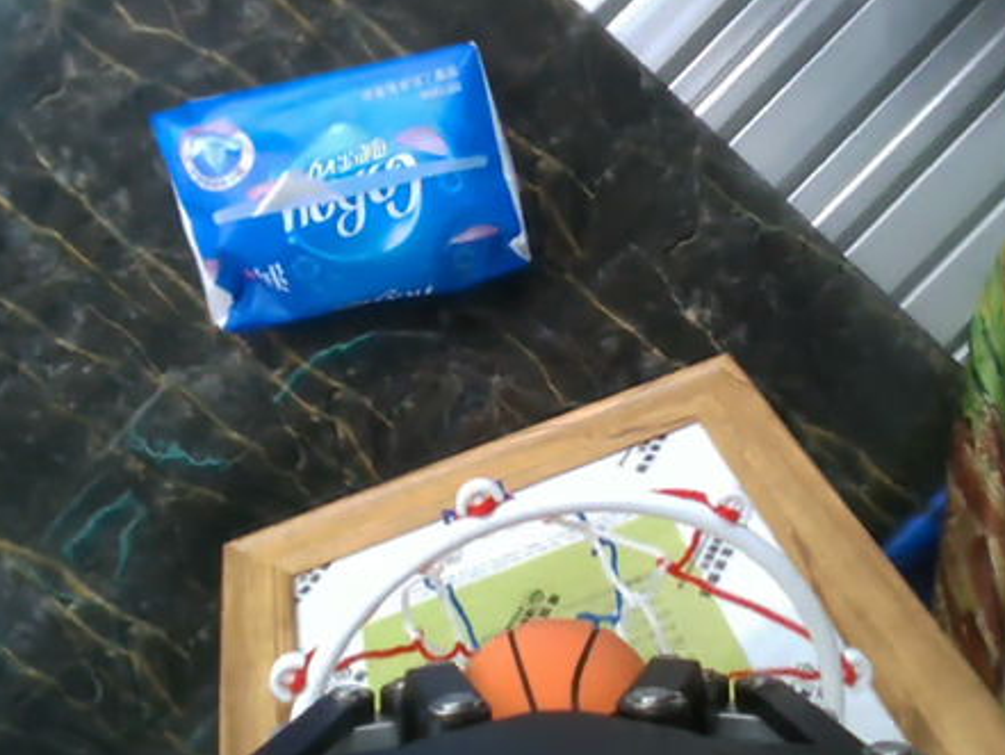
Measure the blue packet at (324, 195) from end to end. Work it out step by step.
Physical span ≈ 13.8 cm
Edges: (185, 225), (508, 156)
Span in pixels = √((508 - 185)² + (225 - 156)²) = 330 px
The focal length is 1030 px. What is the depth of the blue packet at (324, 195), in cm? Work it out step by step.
Depth = focal length · physical span / span in pixels = 1030 · 13.8 / 330 = 43.1 cm
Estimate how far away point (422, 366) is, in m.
0.492
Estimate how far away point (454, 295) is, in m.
0.491
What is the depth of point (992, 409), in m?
0.511
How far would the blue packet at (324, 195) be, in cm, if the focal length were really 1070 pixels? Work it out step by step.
Depth = focal length · physical span / span in pixels = 1070 · 13.8 / 330 = 44.7 cm
